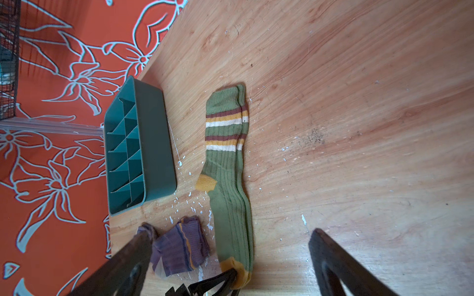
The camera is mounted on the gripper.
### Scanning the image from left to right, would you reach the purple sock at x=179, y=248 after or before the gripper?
Before

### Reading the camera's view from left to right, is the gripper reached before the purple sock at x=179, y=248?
No

